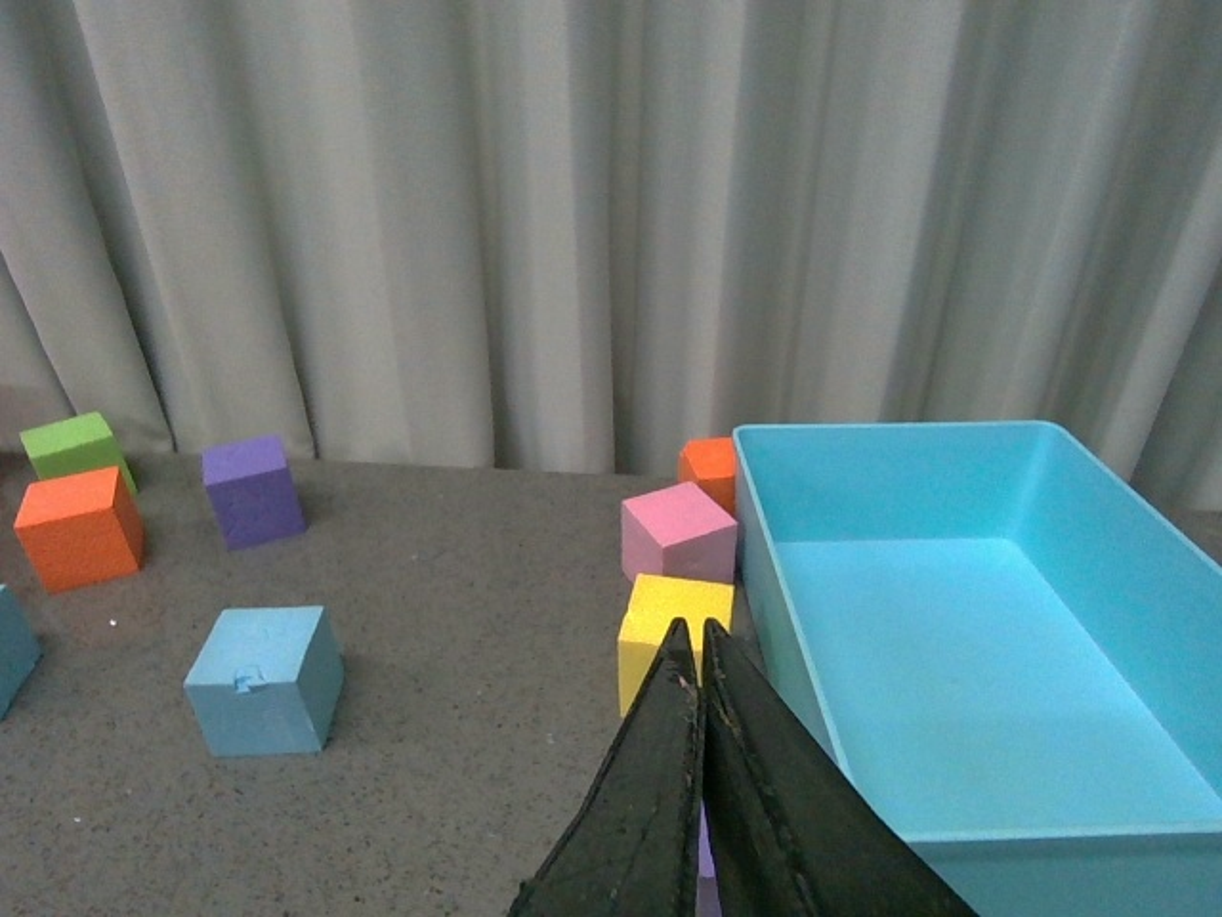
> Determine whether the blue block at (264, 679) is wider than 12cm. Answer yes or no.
no
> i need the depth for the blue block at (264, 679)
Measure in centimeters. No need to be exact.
It's 39cm away.
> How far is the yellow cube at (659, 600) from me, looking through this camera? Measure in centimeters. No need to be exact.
That's 44cm.
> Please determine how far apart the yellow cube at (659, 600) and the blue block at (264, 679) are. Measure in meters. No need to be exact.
My estimate is 0.21m.
